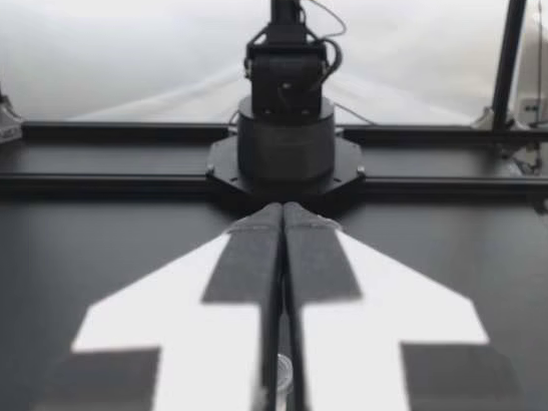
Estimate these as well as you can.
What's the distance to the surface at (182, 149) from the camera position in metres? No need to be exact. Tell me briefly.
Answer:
Looks like 0.91 m.
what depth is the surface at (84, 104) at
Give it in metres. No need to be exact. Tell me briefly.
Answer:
0.99 m, roughly.
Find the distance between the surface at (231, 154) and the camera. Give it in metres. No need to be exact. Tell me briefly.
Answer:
Approximately 0.82 m.
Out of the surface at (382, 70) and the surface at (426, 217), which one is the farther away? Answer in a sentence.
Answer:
It would be the surface at (382, 70).
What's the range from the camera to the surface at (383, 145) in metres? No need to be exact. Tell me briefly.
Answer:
0.93 m.
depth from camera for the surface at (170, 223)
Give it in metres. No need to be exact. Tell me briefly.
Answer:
Close to 0.74 m.
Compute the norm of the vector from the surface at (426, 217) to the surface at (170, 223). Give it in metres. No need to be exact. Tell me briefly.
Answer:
Somewhere around 0.30 m.
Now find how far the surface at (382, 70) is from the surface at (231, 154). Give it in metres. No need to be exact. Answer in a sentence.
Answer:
I get 0.28 m.
